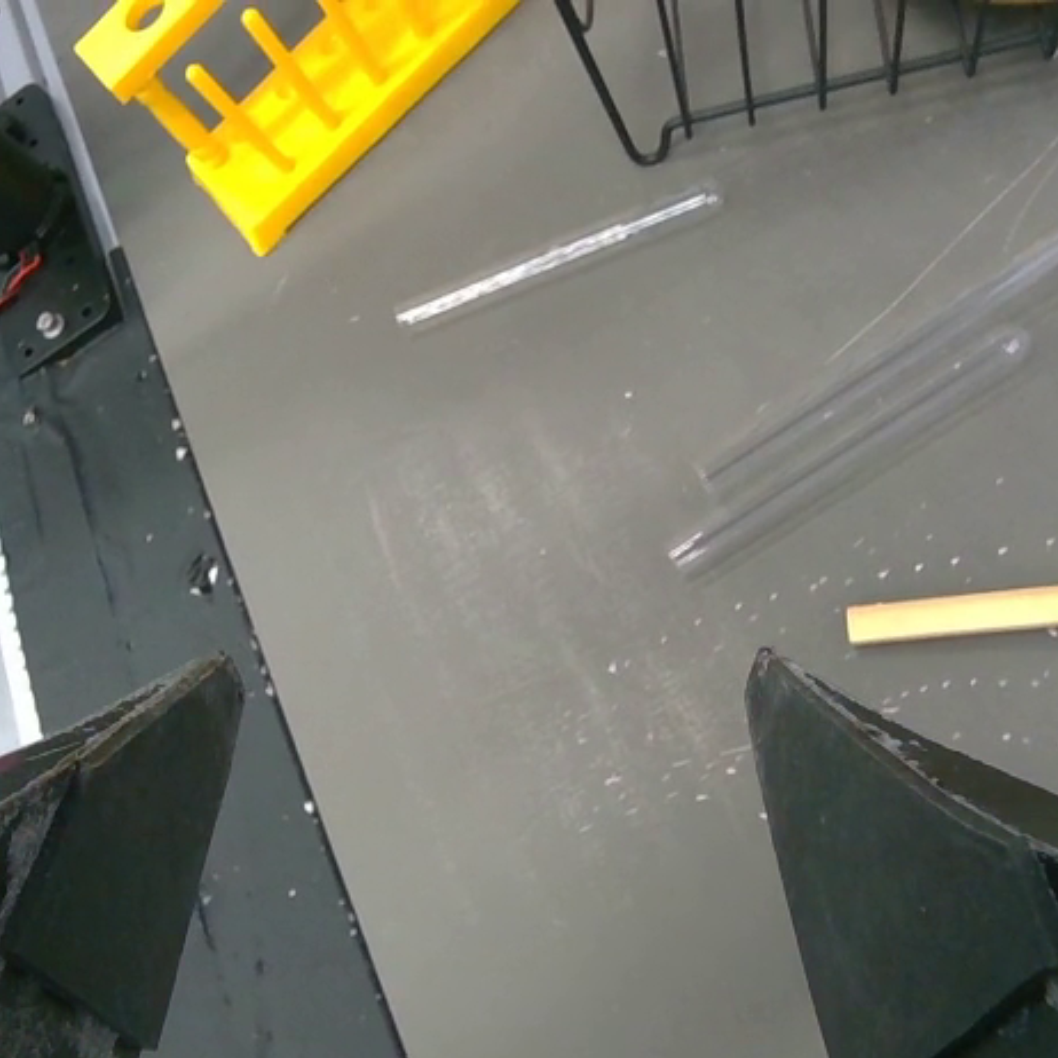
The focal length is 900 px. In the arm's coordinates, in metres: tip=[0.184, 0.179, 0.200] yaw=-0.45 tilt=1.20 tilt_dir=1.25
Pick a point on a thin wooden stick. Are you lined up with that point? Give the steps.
Thin wooden stick: pixel (1054, 605)
Going straight down, the gripper lands at: (662, 768)
Error right in the picture ≈ 0.129 m
Error up in the picture ≈ 0.046 m
Picture right, in the arm's axes = (cos(yaw), sin(yaw)) = (cos(-0.45), sin(-0.45)) = (0.900, -0.435)
Picture up, in the arm's axes = (-sin(yaw), cos(yaw)) = (0.435, 0.900)
Move = error right * picture right + error up * picture up = 0.129 * (0.900, -0.435) + 0.046 * (0.435, 0.900) = (0.136, -0.015) m
Target = tip + move = (0.184, 0.179) + (0.136, -0.015) = (0.320, 0.164) m
Length of the move = sqrt(0.136^2 + (-0.015)^2) = 0.137 m
Lined up (within 0.02 m)? 0.137 >= 0.02, so no
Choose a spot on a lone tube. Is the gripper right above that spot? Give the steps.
Lone tube: pixel (562, 257)
Going straight down, the gripper lands at: (662, 768)
Error right in the picture ≈ -0.034 m
Error up in the picture ≈ 0.219 m
Picture right, in the arm's axes = (cos(yaw), sin(yaw)) = (cos(-0.45), sin(-0.45)) = (0.900, -0.435)
Picture up, in the arm's axes = (-sin(yaw), cos(yaw)) = (0.435, 0.900)
Move = error right * picture right + error up * picture up = -0.034 * (0.900, -0.435) + 0.219 * (0.435, 0.900) = (0.065, 0.212) m
Target = tip + move = (0.184, 0.179) + (0.065, 0.212) = (0.249, 0.391) m
Length of the move = sqrt(0.065^2 + 0.212^2) = 0.222 m
Lined up (within 0.02 m)? 0.222 >= 0.02, so no
